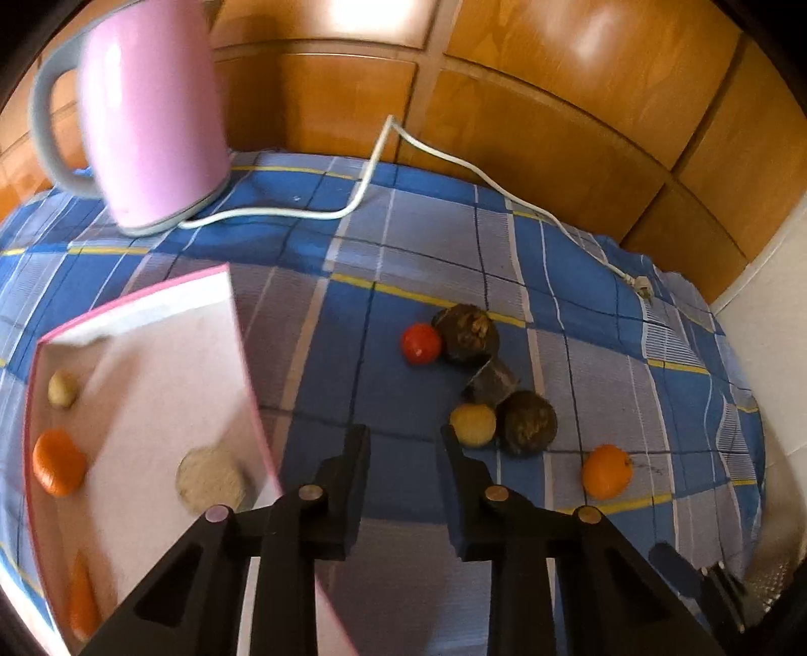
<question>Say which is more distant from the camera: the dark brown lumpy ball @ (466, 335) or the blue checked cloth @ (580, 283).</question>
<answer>the blue checked cloth</answer>
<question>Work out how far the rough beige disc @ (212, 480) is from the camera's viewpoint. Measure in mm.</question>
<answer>~112 mm</answer>
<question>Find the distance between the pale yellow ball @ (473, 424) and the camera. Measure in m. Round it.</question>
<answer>~0.17 m</answer>
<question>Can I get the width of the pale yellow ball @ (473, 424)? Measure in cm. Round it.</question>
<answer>~3 cm</answer>
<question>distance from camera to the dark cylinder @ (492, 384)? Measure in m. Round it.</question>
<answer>~0.18 m</answer>
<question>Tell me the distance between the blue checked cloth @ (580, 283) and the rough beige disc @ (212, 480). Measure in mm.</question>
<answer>~359 mm</answer>
